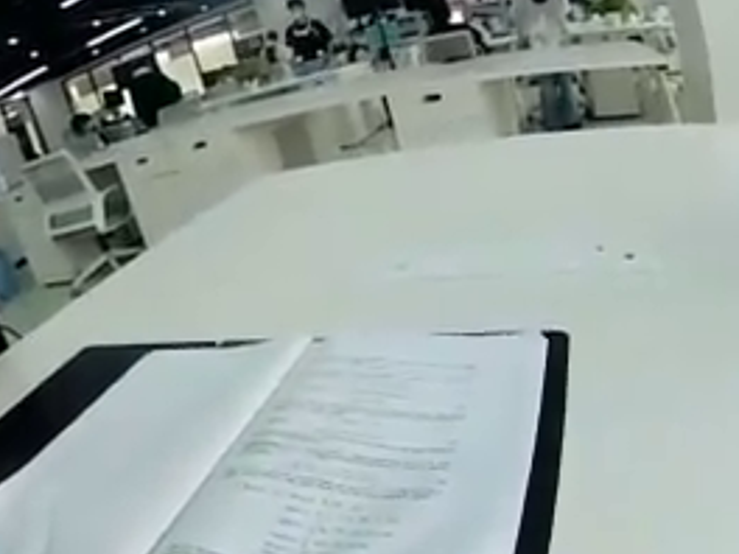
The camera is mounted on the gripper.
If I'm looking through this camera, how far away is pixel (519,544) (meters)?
about 0.253 meters
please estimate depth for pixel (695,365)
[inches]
about 13.7 inches
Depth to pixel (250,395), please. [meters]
about 0.415 meters
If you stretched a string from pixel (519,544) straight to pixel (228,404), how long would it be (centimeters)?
about 23.8 centimeters
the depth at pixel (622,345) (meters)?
about 0.389 meters
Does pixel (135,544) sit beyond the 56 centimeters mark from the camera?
no
